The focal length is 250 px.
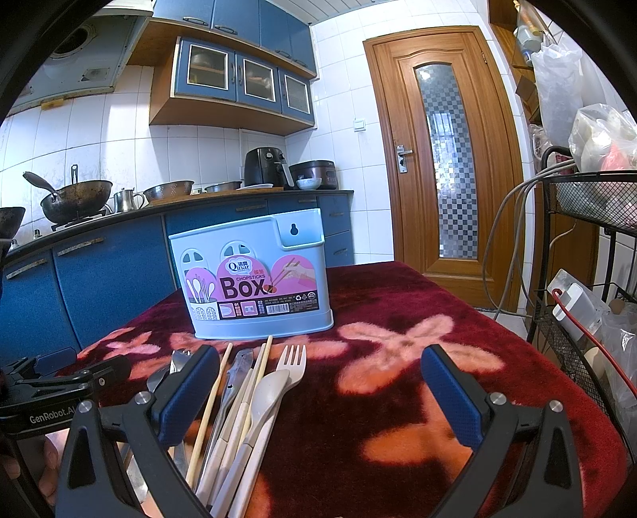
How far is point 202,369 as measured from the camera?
8.6 centimetres

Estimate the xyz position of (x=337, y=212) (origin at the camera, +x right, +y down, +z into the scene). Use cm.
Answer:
(11.7, -40.1, 150.0)

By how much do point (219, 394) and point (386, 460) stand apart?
0.455 ft

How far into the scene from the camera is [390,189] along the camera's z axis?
144.9cm

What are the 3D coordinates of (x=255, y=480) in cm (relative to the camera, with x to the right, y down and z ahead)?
(-3.5, 11.3, 9.7)

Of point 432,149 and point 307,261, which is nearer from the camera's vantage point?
point 307,261

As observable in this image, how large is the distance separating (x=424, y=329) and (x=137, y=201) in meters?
1.178

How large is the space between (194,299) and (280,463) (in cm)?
22.9

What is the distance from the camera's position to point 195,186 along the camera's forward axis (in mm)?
1189

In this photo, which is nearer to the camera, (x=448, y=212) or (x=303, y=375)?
(x=303, y=375)

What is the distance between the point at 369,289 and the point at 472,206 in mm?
1232

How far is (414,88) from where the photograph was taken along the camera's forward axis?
1.120m

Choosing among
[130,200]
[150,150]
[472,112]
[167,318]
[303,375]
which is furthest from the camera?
[472,112]

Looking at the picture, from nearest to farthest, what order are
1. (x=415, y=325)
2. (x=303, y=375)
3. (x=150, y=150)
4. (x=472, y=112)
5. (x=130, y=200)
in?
1. (x=303, y=375)
2. (x=415, y=325)
3. (x=130, y=200)
4. (x=150, y=150)
5. (x=472, y=112)

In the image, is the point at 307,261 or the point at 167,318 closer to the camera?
the point at 307,261

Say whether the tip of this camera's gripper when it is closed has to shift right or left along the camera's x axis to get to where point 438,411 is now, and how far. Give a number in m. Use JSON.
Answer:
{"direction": "right", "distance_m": 0.078}

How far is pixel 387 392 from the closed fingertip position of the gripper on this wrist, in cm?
7.5

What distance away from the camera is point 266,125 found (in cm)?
141.3

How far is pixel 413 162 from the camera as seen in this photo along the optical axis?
1309 mm

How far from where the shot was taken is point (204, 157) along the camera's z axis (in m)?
1.199

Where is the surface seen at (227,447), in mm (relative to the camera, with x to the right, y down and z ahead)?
(-57, 106, 118)

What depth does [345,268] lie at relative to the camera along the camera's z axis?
0.557m

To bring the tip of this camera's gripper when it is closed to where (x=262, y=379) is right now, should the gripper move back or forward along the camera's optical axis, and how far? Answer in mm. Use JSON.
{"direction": "forward", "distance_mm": 45}

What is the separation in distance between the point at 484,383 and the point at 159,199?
1.014 metres

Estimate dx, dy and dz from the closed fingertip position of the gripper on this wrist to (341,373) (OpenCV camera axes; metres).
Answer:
(0.018, 0.044, 0.064)

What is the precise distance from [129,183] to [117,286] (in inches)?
27.18

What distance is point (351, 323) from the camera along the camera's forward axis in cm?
29.6
